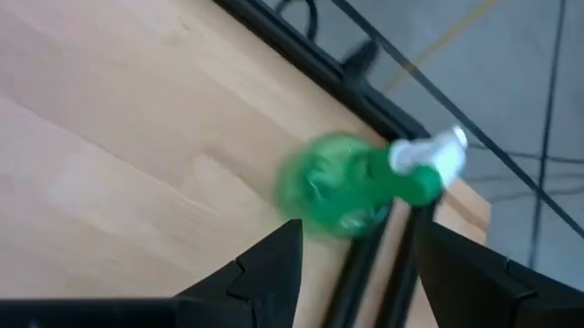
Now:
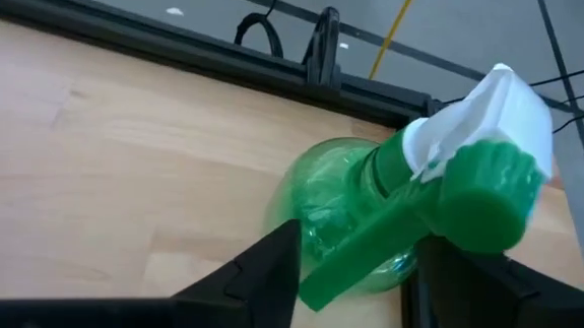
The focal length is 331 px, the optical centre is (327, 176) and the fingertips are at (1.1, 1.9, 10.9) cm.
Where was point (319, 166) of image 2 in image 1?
[330, 146]
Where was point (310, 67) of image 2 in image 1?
[347, 74]
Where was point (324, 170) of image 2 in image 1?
[333, 150]
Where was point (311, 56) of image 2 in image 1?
[351, 66]
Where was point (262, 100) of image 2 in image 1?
[305, 81]
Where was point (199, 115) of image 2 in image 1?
[259, 74]
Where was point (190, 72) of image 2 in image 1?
[264, 42]
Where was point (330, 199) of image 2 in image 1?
[333, 170]
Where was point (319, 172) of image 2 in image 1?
[330, 150]
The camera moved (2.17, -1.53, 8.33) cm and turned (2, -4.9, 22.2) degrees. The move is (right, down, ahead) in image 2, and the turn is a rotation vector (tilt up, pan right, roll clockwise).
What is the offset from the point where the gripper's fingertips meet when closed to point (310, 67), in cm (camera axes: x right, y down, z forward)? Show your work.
Match in image 1: (347, 74)
Lens distortion: small
With the camera's turn undone = (347, 74) rotated by (-2, 4.9, -22.2) degrees = (337, 81)
Disparity in x = 337 - 310 = 27 px
Pixels from centre = 337 - 327 = 10 px
Depth = (focal length * move right - pixels from centre * move ahead) / disparity = (331 * 2.17 - 10 * 8.33) / 27 = (718.27 - 83.3) / 27 = 634.97 / 27 = 23.5 cm
Right of the camera = (x - centre x) * depth / focal length = (310 - 327) * 23.5 / 331 = -1.2 cm
Down from the camera = (y - centre y) * depth / focal length = (67 - 176) * 23.5 / 331 = -7.7 cm
Offset = (right, down, depth) - fingertips = (-1.2, -7.7, 23.5) - (1.1, 1.9, 10.9) = (-2.3, -9.6, 12.6) cm
Between the fingers? no
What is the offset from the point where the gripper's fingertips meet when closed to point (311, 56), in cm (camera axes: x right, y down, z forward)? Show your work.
Match in image 1: (351, 66)
Lens distortion: small
With the camera's turn undone = (351, 66) rotated by (-2, 4.9, -22.2) degrees = (337, 72)
Disparity in x = 337 - 311 = 26 px
Pixels from centre = 337 - 327 = 10 px
Depth = (focal length * move right - pixels from centre * move ahead) / disparity = (331 * 2.17 - 10 * 8.33) / 26 = (718.27 - 83.3) / 26 = 634.97 / 26 = 24.4 cm
Right of the camera = (x - centre x) * depth / focal length = (311 - 327) * 24.4 / 331 = -1.2 cm
Down from the camera = (y - centre y) * depth / focal length = (56 - 176) * 24.4 / 331 = -8.8 cm
Offset = (right, down, depth) - fingertips = (-1.2, -8.8, 24.4) - (1.1, 1.9, 10.9) = (-2.3, -10.7, 13.5) cm
Between the fingers? no
